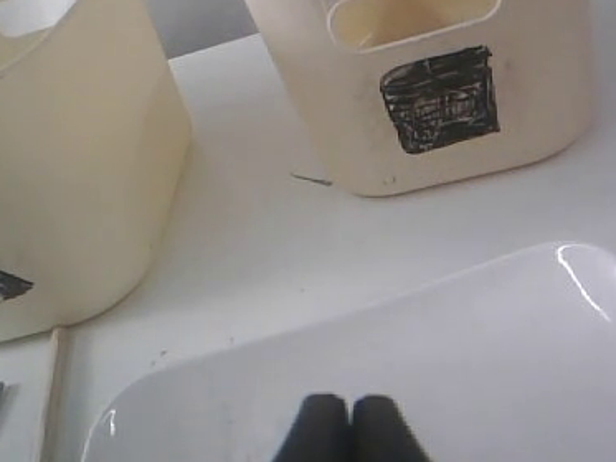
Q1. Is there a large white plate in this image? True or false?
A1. True

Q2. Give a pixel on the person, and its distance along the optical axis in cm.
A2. No person in view

